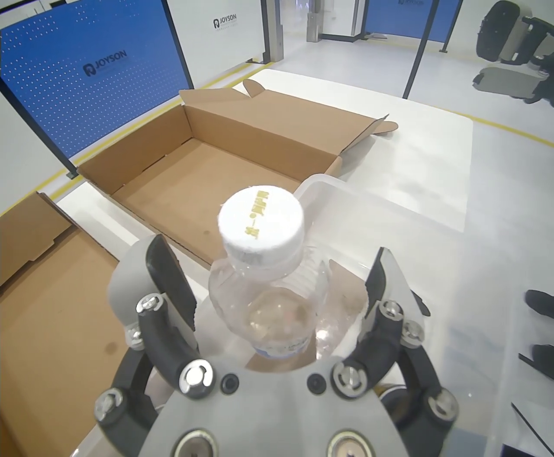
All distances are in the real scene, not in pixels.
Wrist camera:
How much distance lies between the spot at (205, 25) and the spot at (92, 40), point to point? 46.6 inches
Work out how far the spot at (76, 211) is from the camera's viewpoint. 12.9 inches
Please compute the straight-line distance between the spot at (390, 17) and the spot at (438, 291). 192.8 inches
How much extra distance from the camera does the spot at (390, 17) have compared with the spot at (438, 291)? 110.6 inches
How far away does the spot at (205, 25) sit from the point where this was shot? 80.4 inches
